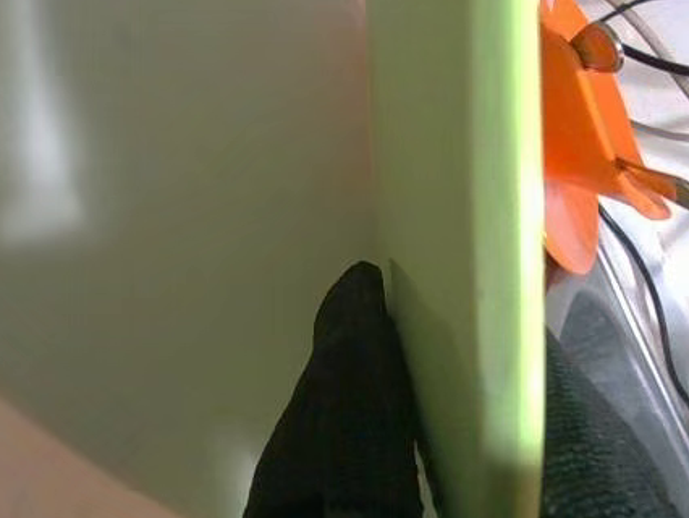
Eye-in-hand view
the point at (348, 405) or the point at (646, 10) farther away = point at (646, 10)
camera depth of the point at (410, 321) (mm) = 77
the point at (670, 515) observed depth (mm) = 61
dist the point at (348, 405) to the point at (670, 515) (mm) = 33
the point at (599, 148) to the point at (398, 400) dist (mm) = 256
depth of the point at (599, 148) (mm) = 290
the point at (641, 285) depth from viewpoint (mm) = 572
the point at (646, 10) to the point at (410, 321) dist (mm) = 538
